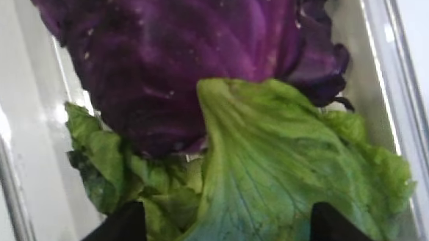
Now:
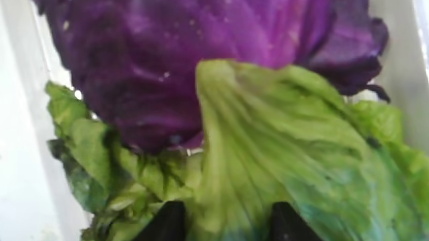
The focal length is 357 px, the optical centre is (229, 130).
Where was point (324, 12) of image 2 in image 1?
[296, 40]
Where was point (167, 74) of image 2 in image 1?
[172, 92]
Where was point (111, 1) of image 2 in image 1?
[125, 36]
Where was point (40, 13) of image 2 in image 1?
[62, 45]
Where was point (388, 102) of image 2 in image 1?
[353, 111]
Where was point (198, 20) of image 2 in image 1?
[196, 49]
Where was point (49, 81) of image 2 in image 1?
[67, 102]
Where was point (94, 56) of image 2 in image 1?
[111, 79]
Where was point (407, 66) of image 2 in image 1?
[366, 81]
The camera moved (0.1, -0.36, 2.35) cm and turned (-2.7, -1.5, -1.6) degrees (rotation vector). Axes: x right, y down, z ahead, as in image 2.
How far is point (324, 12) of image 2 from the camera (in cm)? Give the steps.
In image 1: (296, 40)
Lens distortion: small
Without the rotation = (296, 40) rotated by (2.7, 1.5, 1.6) degrees = (309, 23)
Disparity in x = 309 - 324 = -15 px
Pixels from centre = 309 - 229 = 80 px
Depth = (focal length · move right - pixels from centre · move ahead) / disparity = (357 · 0.1 - 80 · 2.35) / (-15) = (35.7 - 188) / (-15) = -152.3 / (-15) = 10.2 cm
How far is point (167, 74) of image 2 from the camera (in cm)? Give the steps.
In image 1: (172, 92)
Lens distortion: small
Without the rotation = (172, 92) rotated by (2.7, 1.5, 1.6) degrees = (183, 74)
Disparity in x = 183 - 167 = 16 px
Pixels from centre = 183 - 229 = -46 px
Depth = (focal length · move right - pixels from centre · move ahead) / disparity = (357 · 0.1 - (-46) · 2.35) / 16 = (35.7 - (-108.1)) / 16 = 143.8 / 16 = 9.0 cm
